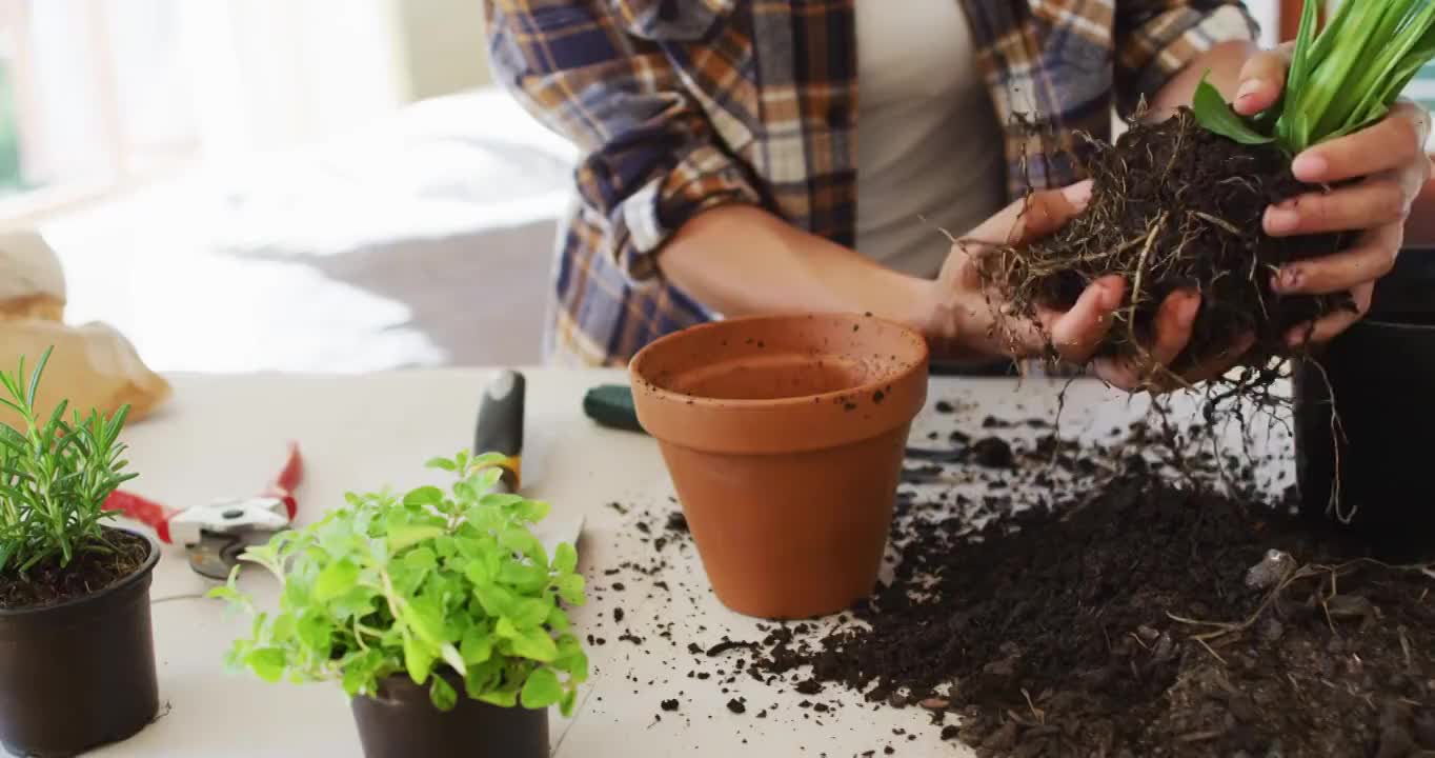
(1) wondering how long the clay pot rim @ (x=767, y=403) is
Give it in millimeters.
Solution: 144 mm
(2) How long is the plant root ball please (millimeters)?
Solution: 173 mm
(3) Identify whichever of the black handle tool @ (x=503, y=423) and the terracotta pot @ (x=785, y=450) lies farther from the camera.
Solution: the black handle tool
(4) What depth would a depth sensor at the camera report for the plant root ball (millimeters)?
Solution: 893 mm
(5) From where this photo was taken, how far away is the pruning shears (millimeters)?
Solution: 983 mm
